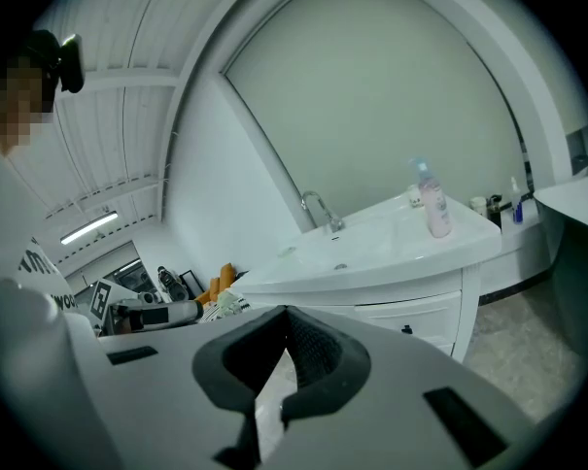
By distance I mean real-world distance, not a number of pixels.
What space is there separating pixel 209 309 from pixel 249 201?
1529 millimetres

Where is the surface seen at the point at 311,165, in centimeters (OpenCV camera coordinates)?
(11.6, -45.7, 90.7)

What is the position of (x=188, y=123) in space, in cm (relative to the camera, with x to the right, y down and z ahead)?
(-113.4, -119.8, 113.3)

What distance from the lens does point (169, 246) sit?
3008mm

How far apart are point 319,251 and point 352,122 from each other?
74.6 centimetres

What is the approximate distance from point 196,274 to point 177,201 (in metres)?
1.849

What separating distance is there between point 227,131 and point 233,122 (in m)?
0.093

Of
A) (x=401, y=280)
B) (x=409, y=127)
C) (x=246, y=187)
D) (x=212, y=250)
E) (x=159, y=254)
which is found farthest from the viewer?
(x=159, y=254)

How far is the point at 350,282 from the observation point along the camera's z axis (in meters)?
0.327

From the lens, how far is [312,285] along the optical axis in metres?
0.402

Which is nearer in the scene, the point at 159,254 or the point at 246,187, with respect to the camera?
the point at 246,187

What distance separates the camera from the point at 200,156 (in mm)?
1217

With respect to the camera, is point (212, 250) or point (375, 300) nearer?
point (375, 300)

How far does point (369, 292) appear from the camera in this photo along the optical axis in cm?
35.0

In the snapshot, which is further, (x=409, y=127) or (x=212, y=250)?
(x=212, y=250)

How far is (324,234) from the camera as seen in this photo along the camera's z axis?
830mm

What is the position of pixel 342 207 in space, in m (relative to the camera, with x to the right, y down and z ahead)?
(0.317, -0.180, 0.922)

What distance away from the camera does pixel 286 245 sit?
3.521 ft

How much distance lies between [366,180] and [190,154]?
68.63 inches

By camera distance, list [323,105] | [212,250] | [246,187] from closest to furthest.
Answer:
[323,105]
[246,187]
[212,250]

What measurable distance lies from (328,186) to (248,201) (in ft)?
2.041

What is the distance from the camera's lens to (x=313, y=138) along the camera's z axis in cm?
82.1

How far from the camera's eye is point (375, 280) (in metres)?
0.288
